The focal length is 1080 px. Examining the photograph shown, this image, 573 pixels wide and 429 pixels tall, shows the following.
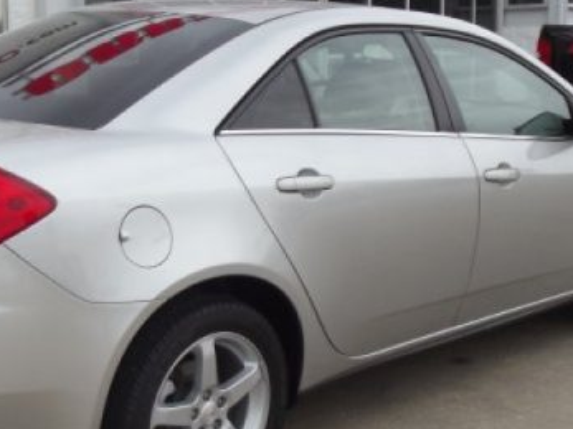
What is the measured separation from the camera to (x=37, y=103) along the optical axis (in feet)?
10.8

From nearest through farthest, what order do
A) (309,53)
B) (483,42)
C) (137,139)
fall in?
1. (137,139)
2. (309,53)
3. (483,42)

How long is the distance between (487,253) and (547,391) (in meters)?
0.70

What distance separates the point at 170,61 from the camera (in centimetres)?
340

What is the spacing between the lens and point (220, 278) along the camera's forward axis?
3.11 meters

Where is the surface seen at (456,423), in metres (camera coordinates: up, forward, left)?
(-0.78, 4.07, -0.63)

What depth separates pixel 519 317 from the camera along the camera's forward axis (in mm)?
4531

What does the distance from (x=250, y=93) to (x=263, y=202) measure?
1.22ft

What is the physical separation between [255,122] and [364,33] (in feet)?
2.51

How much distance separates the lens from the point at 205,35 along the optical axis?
3547mm

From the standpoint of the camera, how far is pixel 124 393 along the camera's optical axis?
114 inches

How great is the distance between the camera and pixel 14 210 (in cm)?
268

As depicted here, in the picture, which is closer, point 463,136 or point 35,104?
point 35,104

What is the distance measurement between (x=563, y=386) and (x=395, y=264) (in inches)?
47.5

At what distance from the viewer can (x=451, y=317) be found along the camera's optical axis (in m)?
4.11

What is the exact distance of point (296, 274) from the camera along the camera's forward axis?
3344mm

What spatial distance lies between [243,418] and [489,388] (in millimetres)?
1498

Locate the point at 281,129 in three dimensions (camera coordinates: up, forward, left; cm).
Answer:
(27, 343, 2)

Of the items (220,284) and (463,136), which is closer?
(220,284)

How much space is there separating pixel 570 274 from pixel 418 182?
4.16 ft

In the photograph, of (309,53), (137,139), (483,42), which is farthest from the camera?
(483,42)

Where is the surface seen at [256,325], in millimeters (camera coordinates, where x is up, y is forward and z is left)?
(-333, 3224, 89)

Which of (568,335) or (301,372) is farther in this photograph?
(568,335)
